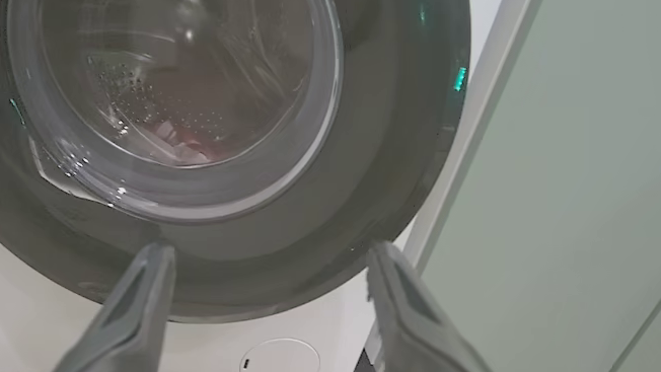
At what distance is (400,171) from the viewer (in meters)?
0.45

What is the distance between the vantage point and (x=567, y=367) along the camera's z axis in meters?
0.81

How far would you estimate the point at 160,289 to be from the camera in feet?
0.31

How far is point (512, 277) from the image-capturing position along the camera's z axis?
0.69 meters

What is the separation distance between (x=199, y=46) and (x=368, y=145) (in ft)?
0.65

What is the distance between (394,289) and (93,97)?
0.50 meters

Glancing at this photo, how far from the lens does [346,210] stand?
49.8cm

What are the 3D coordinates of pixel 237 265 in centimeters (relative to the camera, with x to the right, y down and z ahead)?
(-9.9, 8.4, 52.0)

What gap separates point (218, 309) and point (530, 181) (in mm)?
395

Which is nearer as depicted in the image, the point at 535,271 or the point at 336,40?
the point at 336,40

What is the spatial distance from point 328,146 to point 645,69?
370 mm

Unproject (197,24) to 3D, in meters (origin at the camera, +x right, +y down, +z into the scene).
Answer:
(-0.132, -0.159, 0.484)

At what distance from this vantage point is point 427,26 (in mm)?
403

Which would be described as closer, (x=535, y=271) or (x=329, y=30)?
(x=329, y=30)

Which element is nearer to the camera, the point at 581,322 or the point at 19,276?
the point at 19,276

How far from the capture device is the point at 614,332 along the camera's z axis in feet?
2.60

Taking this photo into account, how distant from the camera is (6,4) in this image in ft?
1.38

